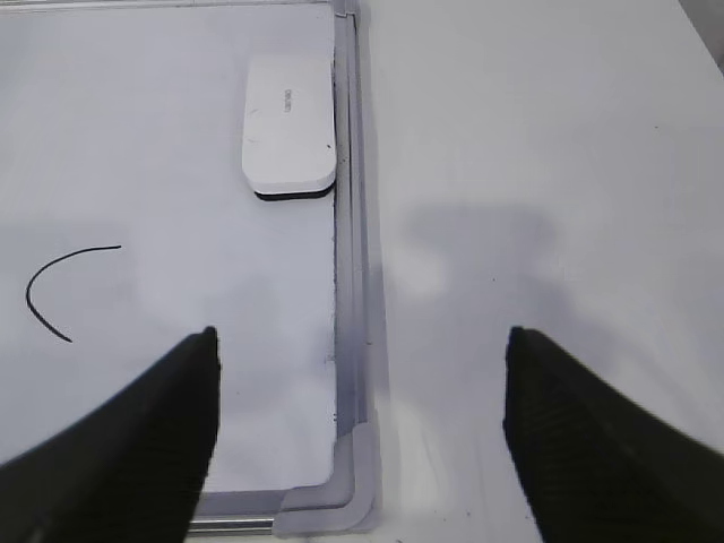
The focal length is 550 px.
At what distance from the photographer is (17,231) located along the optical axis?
1.186 feet

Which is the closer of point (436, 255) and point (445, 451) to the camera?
point (445, 451)

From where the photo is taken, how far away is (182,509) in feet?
0.311

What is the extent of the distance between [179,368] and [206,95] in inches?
14.94

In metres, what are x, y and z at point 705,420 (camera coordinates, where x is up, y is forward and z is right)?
(-0.091, 0.299, 0.182)

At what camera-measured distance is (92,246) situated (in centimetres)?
35.4

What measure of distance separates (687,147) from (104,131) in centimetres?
42.8

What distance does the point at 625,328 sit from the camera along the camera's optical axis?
0.330 m

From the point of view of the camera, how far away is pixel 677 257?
35.6 centimetres

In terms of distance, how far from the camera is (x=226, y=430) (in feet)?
0.949

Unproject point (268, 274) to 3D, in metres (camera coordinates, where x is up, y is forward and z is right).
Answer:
(-0.014, 0.342, -0.059)

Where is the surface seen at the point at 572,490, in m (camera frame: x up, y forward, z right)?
(-0.037, 0.087, 0.032)

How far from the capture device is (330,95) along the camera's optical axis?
0.403 metres

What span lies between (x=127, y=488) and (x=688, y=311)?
344 mm

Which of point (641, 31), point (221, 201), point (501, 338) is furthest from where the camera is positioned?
point (641, 31)

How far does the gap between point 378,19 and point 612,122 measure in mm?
219

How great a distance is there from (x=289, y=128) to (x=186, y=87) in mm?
117

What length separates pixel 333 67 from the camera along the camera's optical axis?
0.454 m

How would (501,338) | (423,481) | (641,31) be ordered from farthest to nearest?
(641,31) > (501,338) > (423,481)

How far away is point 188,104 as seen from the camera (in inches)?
16.93

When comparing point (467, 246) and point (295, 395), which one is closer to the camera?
point (295, 395)

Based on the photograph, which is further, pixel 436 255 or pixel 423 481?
pixel 436 255

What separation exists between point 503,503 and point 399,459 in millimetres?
55
